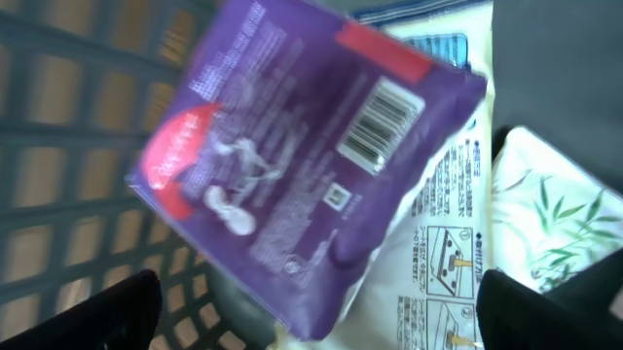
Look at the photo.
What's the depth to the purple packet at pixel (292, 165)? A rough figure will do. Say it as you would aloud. Thirteen centimetres.
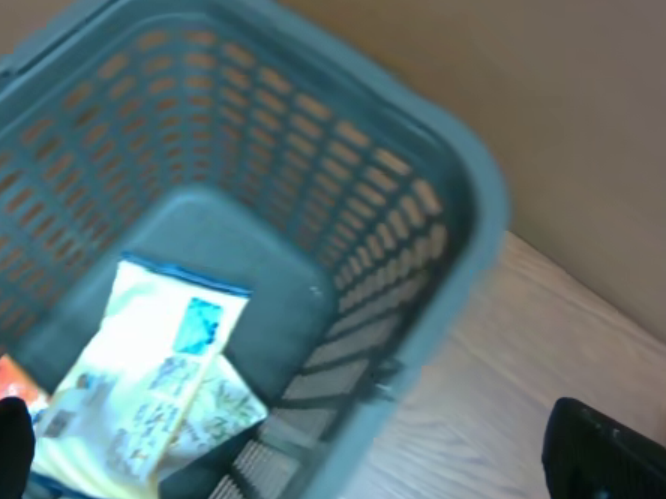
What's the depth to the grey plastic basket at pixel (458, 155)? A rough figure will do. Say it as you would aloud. Thirty-one centimetres.
